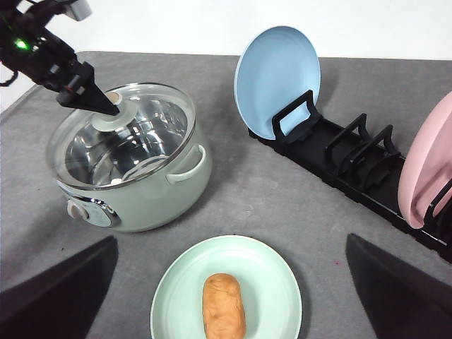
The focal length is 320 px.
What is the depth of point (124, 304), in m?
0.470
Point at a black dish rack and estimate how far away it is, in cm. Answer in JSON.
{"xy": [353, 166], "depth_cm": 49.8}
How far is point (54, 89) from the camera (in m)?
0.419
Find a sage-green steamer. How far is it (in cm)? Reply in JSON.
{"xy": [163, 198], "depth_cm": 48.3}
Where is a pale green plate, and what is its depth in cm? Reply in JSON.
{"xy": [177, 297], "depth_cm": 45.4}
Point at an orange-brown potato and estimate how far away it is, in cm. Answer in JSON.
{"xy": [224, 306], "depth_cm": 39.2}
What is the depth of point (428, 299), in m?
0.079
